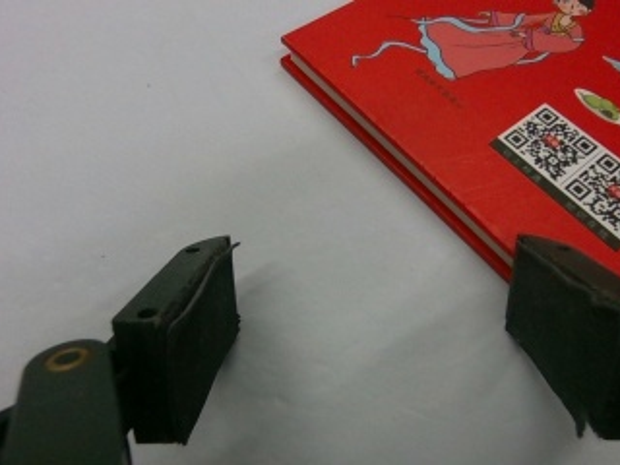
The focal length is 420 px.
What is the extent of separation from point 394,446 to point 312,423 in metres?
0.02

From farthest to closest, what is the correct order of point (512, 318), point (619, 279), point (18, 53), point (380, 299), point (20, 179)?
point (18, 53), point (20, 179), point (380, 299), point (512, 318), point (619, 279)

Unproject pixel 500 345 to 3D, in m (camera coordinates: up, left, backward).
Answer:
(-0.029, -0.049, -0.104)

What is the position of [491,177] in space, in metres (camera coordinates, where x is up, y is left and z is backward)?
(0.013, -0.042, -0.094)

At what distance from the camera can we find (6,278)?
120 mm

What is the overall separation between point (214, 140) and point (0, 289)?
0.237ft

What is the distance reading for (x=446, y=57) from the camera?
0.375 feet

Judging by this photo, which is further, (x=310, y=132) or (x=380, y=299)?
(x=310, y=132)

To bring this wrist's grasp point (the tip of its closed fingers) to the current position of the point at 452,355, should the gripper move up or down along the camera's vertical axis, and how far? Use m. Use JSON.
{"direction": "down", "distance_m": 0.025}

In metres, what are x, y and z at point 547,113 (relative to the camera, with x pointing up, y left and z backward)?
(0.030, -0.061, -0.102)

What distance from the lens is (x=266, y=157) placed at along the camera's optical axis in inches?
5.28

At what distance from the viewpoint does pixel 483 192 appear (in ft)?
0.30

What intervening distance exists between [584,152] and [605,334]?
56 millimetres

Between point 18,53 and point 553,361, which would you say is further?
point 18,53

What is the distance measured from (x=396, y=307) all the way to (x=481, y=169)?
0.04 meters

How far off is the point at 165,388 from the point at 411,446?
0.06 metres

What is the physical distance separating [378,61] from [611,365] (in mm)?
91

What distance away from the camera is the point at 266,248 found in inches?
4.73

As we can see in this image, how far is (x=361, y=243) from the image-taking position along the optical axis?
0.391ft

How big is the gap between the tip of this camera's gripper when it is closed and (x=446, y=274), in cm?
1.9

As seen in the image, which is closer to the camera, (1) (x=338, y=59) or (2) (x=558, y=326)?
(2) (x=558, y=326)

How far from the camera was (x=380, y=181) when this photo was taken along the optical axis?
12.1 cm

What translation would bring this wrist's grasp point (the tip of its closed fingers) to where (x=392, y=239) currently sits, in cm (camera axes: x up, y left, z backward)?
(0.5, -0.5, -0.7)

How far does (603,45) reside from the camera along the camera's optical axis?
0.12m

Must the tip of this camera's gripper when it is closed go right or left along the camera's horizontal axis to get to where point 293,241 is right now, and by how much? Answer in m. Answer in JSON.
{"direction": "left", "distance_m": 0.023}

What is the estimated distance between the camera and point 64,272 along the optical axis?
120 mm

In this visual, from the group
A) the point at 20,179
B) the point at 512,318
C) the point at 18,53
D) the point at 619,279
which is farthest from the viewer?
the point at 18,53
